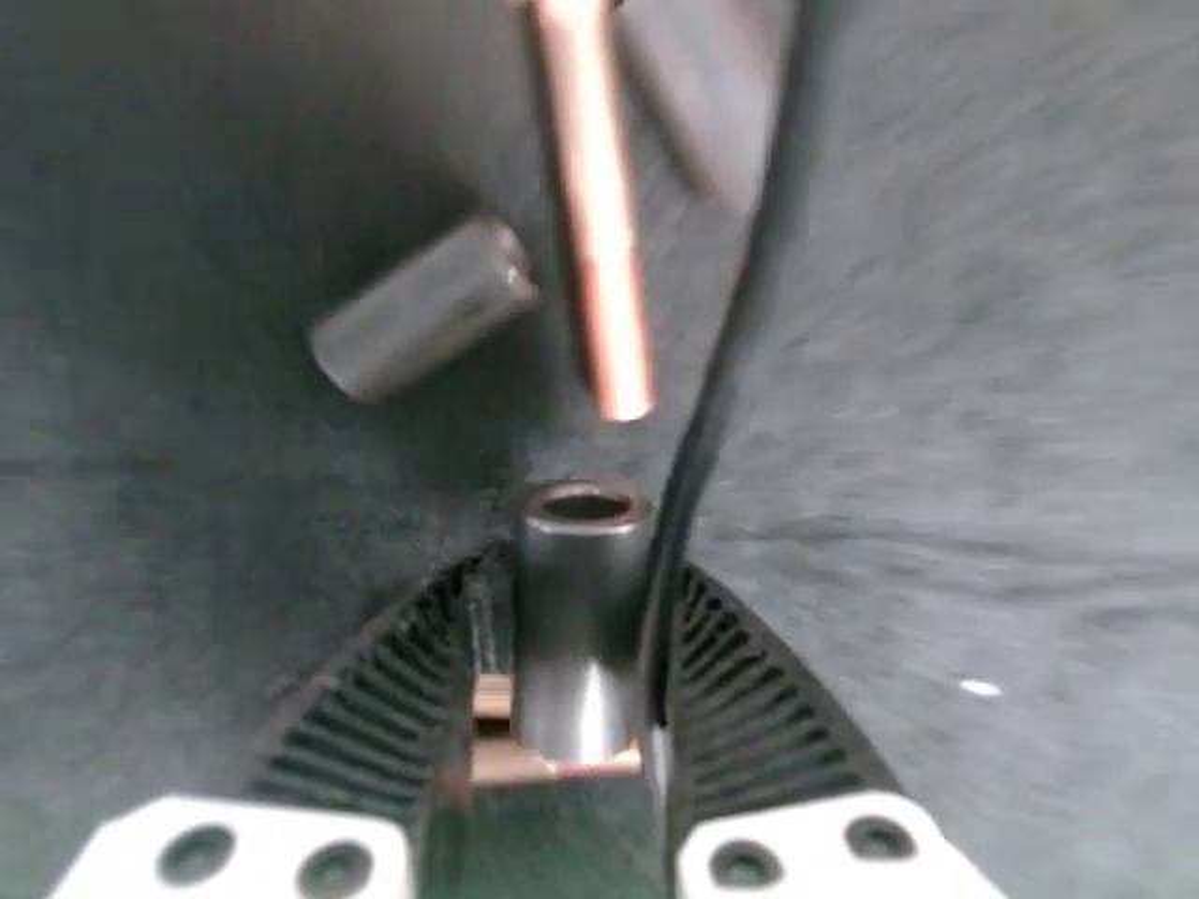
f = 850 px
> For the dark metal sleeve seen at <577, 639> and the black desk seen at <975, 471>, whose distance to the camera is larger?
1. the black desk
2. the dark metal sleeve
1. the black desk
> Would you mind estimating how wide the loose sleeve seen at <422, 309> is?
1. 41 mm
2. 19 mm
2. 19 mm
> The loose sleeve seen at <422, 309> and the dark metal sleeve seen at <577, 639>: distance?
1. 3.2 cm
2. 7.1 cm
2. 7.1 cm
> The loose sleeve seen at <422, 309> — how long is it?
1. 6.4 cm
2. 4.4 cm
2. 4.4 cm
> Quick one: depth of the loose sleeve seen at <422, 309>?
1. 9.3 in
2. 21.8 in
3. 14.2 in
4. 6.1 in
4. 6.1 in
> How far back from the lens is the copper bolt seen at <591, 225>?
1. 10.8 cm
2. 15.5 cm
2. 15.5 cm
